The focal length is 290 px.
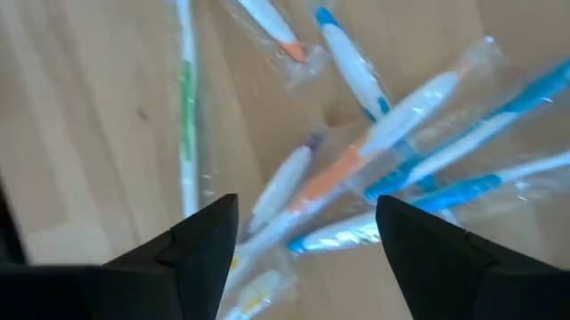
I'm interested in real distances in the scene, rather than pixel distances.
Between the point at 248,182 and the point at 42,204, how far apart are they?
152 mm

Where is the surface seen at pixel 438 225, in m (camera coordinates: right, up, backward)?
(0.043, -0.019, -0.080)

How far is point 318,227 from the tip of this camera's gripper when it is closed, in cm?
6.8

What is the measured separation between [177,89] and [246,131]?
0.051 m

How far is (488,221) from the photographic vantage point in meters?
0.159

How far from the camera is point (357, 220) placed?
166mm

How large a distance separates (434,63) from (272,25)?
9.1cm

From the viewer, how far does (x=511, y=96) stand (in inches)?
6.00

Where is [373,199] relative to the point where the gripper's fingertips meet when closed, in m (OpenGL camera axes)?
(0.040, -0.004, -0.052)

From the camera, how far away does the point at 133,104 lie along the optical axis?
0.185 m

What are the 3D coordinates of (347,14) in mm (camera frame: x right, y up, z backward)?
(36, 80, -161)

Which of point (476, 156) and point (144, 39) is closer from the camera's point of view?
point (476, 156)

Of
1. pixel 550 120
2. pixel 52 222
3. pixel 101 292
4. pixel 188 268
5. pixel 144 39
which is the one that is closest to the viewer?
pixel 101 292

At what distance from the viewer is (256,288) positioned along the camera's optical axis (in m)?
0.181

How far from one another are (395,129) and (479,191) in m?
0.054

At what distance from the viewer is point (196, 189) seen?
0.178 meters

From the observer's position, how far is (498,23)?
151mm

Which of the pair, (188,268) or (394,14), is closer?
(188,268)

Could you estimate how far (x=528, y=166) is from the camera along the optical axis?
0.154 meters

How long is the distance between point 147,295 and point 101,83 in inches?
7.29

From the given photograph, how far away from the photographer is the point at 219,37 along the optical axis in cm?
17.3

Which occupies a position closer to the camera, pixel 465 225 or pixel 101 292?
pixel 101 292

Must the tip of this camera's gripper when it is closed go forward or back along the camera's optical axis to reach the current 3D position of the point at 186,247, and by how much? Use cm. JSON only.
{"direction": "back", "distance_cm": 4.4}

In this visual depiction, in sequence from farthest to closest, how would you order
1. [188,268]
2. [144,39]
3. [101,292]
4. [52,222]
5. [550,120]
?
[52,222] > [144,39] > [550,120] > [188,268] > [101,292]

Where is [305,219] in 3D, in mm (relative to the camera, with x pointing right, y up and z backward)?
(13, -36, -170)

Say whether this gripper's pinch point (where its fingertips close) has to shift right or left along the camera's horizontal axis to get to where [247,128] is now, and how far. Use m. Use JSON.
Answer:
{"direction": "left", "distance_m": 0.032}

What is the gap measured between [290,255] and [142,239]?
3.92 inches
